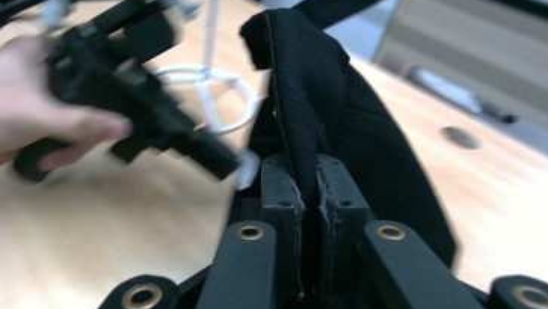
more distant of pixel x=183, y=44 / pixel x=120, y=189: pixel x=183, y=44
further back: pixel x=491, y=273 or pixel x=417, y=217: pixel x=491, y=273
pixel x=59, y=145 depth from viewpoint: 8.1 inches
range to pixel x=421, y=11: 53.6 inches
distance from camera to pixel x=515, y=95: 49.6 inches
pixel x=515, y=95 / pixel x=417, y=217 distance: 55.7 inches
